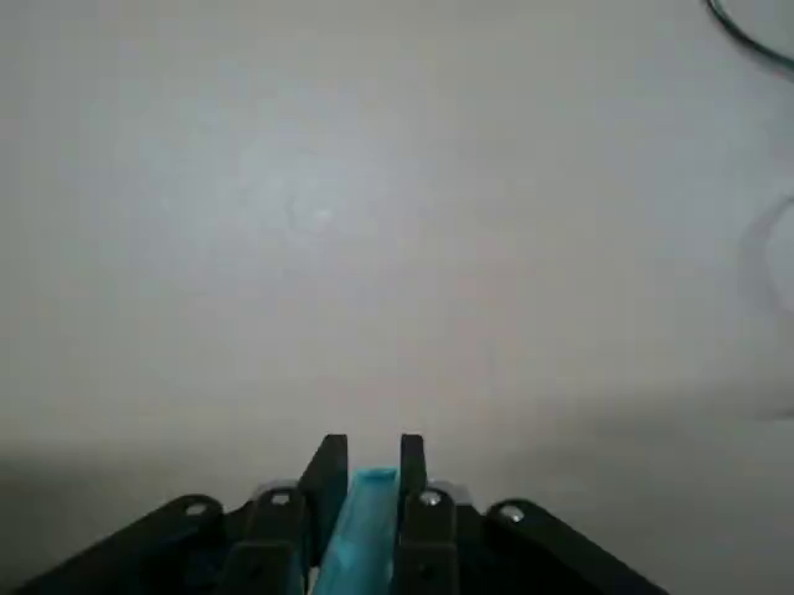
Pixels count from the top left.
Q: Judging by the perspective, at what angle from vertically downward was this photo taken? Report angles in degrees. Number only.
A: 6
